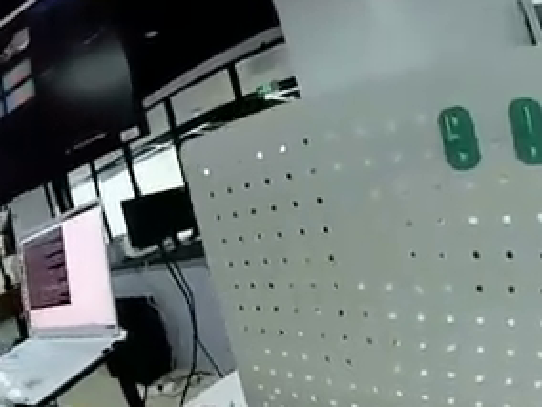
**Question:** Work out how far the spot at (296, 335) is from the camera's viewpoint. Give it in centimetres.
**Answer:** The camera is 39.1 cm from the spot at (296, 335).

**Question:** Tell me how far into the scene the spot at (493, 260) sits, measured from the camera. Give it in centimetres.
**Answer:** Close to 25.9 cm.

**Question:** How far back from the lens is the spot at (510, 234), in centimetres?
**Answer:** Roughly 24.8 cm.

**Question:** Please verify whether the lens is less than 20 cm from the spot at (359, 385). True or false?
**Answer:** false

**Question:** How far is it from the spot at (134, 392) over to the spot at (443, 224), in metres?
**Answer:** Approximately 0.766 m.

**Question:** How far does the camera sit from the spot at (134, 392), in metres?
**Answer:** It's about 0.777 m away.

